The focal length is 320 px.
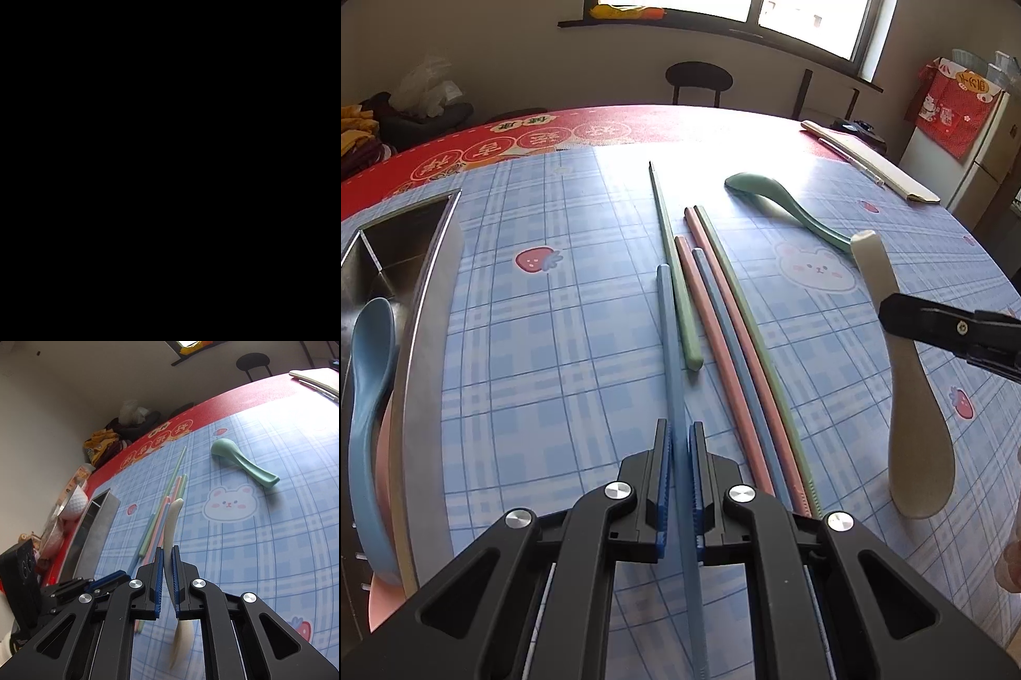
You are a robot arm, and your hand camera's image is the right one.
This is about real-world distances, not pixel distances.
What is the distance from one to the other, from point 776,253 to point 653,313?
10.5 centimetres

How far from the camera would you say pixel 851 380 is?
0.160 m

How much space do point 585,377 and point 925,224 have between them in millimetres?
461

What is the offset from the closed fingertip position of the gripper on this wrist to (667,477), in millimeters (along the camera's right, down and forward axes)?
(-2, 2, -42)

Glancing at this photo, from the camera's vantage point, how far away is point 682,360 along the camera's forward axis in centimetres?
15.2

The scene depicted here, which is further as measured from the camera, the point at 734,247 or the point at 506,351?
the point at 734,247

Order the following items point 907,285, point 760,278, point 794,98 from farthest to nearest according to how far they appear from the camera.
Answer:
point 794,98
point 907,285
point 760,278

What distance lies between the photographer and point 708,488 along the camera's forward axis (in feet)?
0.274

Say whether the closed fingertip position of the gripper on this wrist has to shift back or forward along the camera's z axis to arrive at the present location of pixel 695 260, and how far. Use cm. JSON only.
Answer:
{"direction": "forward", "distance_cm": 6.2}

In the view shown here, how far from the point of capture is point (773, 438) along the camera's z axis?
0.131 meters

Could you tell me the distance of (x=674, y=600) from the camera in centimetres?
9.0

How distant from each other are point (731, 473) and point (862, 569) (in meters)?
0.051

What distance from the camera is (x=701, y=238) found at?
7.99 inches

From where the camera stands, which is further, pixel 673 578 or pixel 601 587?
pixel 673 578

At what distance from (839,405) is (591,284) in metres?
0.148

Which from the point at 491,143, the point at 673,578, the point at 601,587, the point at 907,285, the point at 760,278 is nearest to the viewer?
the point at 601,587

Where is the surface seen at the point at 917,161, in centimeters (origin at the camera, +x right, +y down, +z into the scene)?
(132.4, -100.8, 123.2)

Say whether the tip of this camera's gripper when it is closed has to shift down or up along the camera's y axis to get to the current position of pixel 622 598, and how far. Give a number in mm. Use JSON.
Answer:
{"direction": "down", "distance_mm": 56}

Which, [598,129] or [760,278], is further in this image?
[598,129]

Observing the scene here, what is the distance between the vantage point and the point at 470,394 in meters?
0.125

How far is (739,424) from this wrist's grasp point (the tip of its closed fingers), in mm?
28

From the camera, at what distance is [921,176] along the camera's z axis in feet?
4.070

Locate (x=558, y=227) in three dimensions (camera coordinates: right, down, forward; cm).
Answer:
(-8.4, -7.8, 20.2)

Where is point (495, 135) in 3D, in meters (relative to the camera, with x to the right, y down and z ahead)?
(-0.251, -0.280, 0.319)

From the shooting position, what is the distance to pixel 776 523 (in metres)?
0.066

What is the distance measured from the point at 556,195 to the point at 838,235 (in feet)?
0.761

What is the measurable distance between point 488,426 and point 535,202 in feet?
0.588
